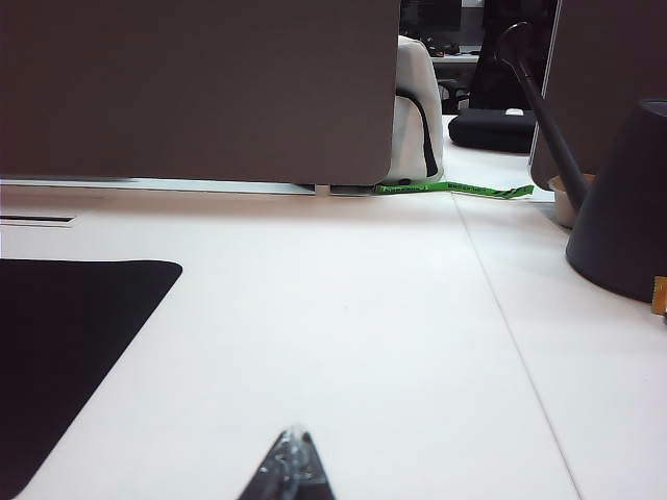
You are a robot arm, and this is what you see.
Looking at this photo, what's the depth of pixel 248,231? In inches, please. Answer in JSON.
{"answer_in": 23.7}

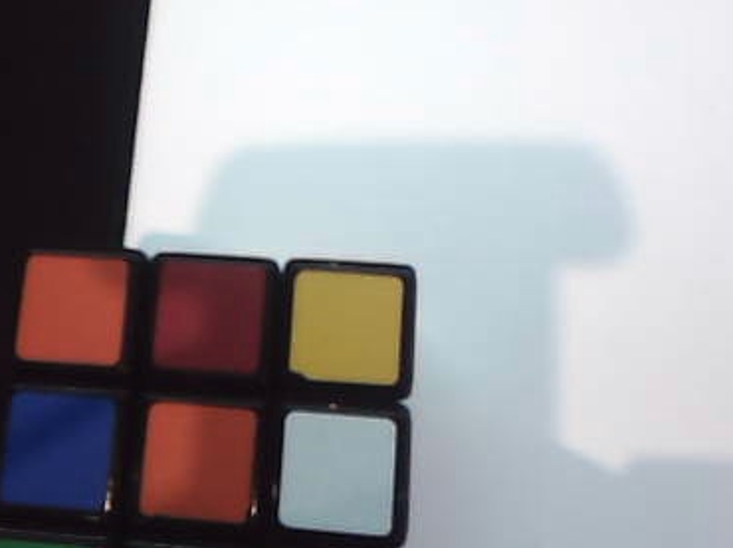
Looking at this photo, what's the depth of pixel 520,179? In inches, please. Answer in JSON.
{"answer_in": 7.4}

